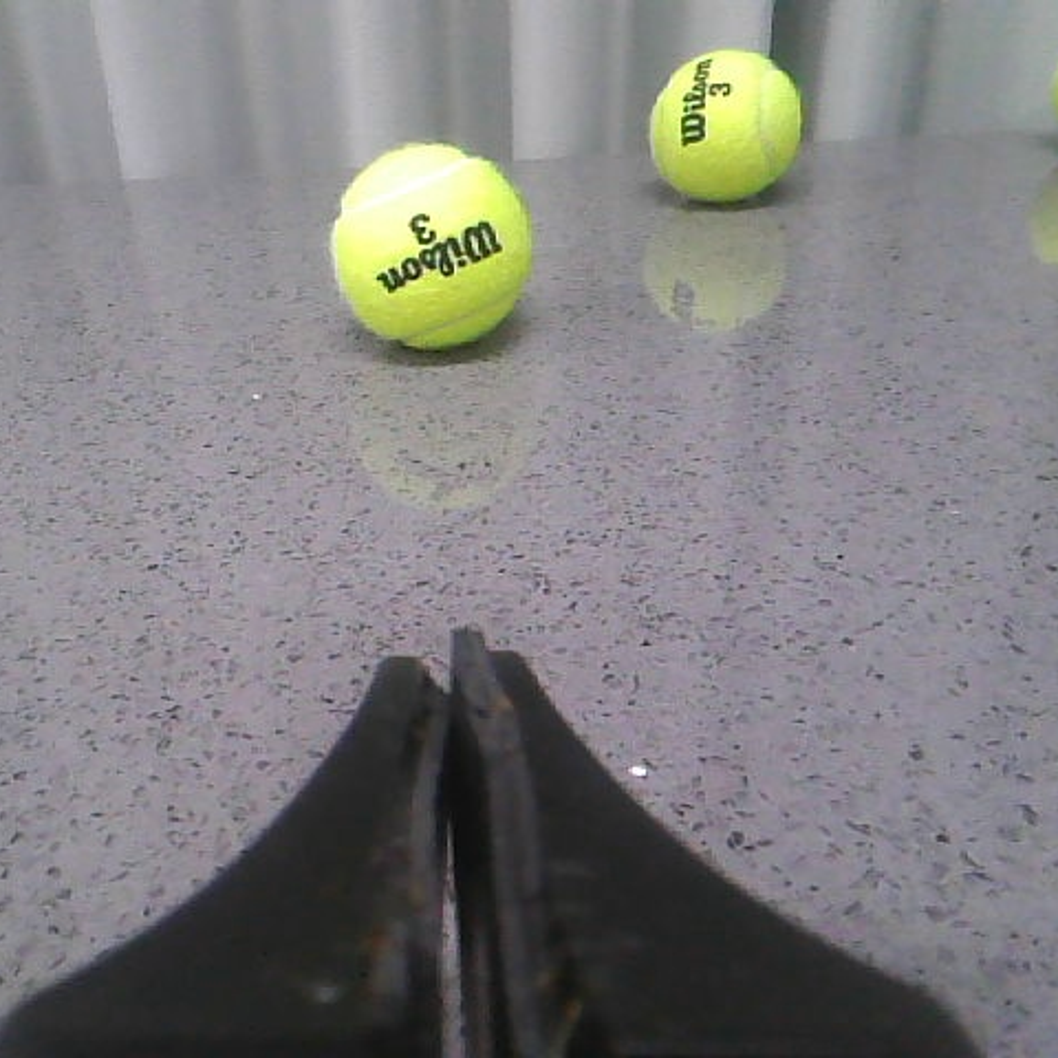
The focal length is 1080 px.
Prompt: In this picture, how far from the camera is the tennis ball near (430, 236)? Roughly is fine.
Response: 34 centimeters

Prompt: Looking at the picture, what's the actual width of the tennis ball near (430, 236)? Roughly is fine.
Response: 7 centimeters

